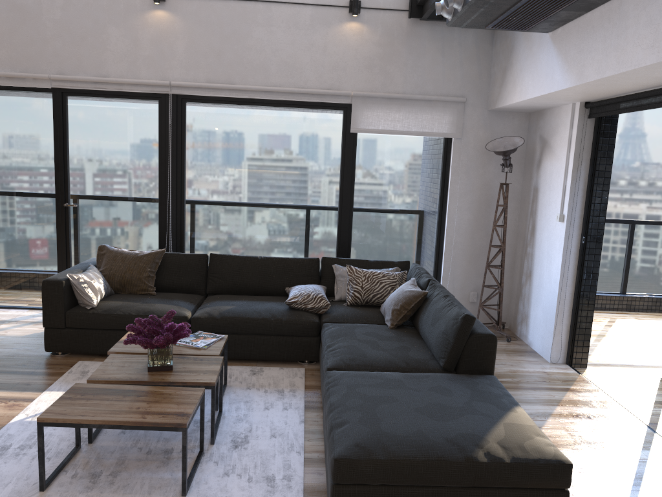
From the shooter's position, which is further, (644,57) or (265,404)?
(265,404)

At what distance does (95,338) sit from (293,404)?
1651 mm

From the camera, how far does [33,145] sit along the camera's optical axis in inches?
205

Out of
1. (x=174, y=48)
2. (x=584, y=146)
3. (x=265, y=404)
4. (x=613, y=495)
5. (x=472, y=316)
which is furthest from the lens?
(x=174, y=48)

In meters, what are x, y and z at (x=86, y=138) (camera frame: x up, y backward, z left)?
(1.08, -5.24, 2.23)

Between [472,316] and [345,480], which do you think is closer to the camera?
[345,480]

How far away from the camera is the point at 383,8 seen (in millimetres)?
5077

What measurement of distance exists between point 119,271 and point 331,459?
296cm

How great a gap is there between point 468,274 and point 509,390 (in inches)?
66.2

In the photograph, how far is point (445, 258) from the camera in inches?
215

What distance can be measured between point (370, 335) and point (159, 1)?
11.1 feet

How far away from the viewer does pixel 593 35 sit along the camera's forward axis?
3.33 m

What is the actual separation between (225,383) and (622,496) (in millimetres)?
2377

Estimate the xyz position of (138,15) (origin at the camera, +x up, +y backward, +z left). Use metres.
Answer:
(2.11, -5.00, 1.68)

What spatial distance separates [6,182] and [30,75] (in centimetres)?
99

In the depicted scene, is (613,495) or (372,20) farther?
(372,20)

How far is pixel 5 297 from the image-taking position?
543 centimetres

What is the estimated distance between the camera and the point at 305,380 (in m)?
4.01

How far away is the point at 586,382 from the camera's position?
4.25 metres

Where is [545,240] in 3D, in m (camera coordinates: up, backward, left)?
(0.14, -4.81, -1.80)

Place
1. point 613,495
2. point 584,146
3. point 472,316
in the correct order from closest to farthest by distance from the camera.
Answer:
point 613,495
point 472,316
point 584,146

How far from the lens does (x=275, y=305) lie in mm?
4510

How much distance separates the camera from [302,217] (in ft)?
17.8
